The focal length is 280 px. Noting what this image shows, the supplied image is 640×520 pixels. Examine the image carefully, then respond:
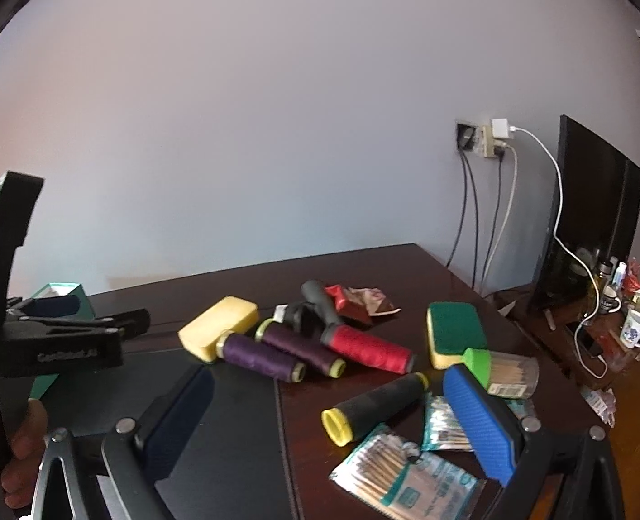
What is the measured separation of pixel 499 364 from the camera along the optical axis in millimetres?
229

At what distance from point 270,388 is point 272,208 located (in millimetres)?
386

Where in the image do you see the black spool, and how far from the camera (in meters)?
[376,405], 0.225 meters

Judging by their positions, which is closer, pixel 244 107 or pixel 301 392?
pixel 301 392

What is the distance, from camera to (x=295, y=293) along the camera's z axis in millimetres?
490

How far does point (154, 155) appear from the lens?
1.575 feet

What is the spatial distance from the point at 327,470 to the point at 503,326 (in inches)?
12.90

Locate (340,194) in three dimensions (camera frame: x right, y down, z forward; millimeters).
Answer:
(43, -143, 593)

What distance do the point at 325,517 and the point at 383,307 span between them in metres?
0.302

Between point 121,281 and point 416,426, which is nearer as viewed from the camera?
point 416,426

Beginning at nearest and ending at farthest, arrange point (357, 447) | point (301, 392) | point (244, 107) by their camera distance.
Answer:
1. point (357, 447)
2. point (301, 392)
3. point (244, 107)

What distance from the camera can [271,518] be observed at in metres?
0.152

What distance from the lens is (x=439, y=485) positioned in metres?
0.157

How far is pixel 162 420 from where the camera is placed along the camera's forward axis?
0.214 ft

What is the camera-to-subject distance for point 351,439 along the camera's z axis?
205 mm

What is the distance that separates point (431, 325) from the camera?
1.100 feet

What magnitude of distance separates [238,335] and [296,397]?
0.109 m

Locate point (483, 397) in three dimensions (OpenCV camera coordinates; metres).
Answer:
(0.055, 0.045, 0.074)

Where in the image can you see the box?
[64, 289]
